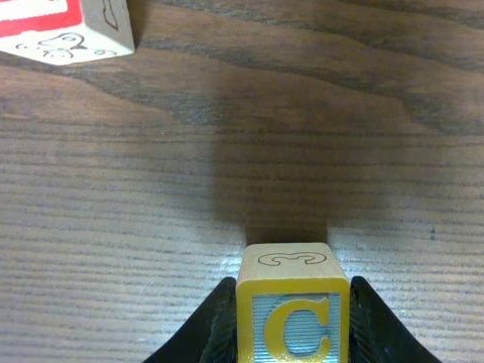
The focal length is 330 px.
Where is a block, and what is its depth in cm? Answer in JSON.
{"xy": [291, 292], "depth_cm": 8.3}
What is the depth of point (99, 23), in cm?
8.6
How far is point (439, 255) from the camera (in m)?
0.120
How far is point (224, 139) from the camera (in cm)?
11.3
